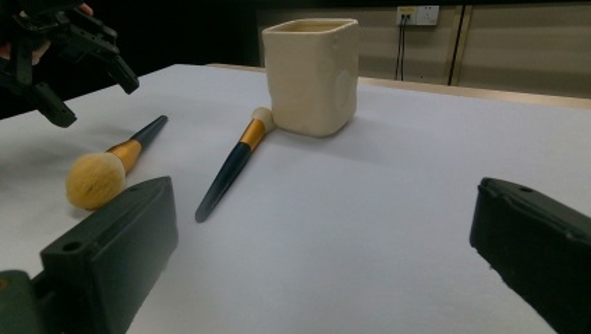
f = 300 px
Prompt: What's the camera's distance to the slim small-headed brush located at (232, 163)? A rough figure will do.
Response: 28 centimeters.

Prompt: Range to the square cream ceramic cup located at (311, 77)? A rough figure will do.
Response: 29 centimeters.

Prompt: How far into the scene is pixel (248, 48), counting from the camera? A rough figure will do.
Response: 141 centimeters.

